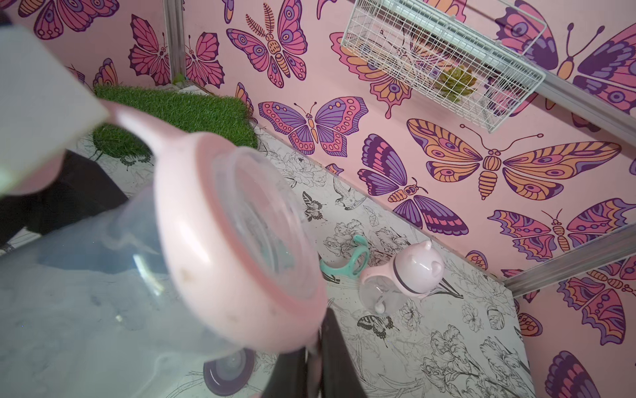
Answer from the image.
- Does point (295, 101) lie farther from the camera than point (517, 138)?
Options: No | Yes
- Yes
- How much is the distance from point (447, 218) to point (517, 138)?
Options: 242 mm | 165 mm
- 242 mm
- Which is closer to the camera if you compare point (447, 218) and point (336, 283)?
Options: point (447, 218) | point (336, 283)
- point (336, 283)
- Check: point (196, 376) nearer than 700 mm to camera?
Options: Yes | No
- Yes
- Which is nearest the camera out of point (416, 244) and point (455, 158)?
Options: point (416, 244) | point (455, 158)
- point (416, 244)
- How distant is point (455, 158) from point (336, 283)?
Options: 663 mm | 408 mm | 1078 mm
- 408 mm
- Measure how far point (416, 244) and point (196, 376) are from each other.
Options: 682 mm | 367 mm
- 367 mm
